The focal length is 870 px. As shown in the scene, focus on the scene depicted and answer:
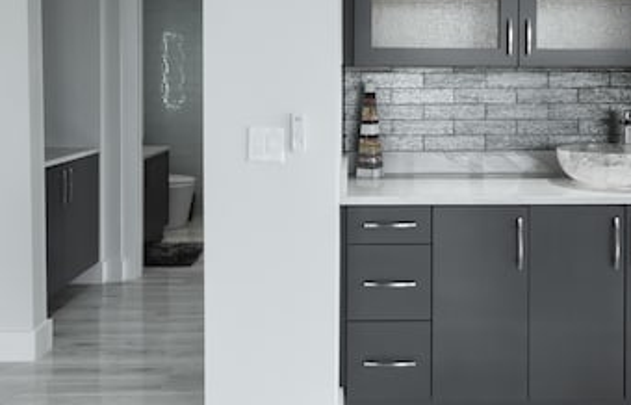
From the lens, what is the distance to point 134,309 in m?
5.24

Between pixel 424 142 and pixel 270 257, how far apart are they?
1285mm

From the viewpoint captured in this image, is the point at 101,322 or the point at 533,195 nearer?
the point at 533,195

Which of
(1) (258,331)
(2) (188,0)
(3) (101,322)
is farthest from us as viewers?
(2) (188,0)

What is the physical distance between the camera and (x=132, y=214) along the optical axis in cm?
595

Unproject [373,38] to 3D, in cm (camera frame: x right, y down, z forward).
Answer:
(24, -67, 352)

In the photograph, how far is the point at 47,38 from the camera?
224 inches

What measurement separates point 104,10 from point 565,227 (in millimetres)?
3609

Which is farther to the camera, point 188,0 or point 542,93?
point 188,0

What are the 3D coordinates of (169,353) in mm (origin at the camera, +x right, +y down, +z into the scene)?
(-712, 736, 4352)

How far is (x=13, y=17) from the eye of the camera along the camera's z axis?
160 inches

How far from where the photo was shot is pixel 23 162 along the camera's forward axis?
4153mm

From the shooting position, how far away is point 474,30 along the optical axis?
3.50 meters

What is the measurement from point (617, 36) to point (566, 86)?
37cm

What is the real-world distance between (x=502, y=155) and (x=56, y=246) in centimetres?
255

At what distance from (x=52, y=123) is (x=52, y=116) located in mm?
49

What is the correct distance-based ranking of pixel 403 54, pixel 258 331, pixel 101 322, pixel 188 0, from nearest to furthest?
pixel 258 331, pixel 403 54, pixel 101 322, pixel 188 0

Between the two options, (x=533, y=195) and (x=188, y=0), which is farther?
(x=188, y=0)

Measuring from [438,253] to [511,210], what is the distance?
1.01 feet

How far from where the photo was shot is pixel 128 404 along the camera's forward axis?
12.0ft

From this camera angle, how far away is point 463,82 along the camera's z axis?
3841mm

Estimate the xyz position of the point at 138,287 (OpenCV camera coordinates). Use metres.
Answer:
(-1.16, 0.55, 5.80)

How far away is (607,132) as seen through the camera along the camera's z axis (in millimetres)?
3841
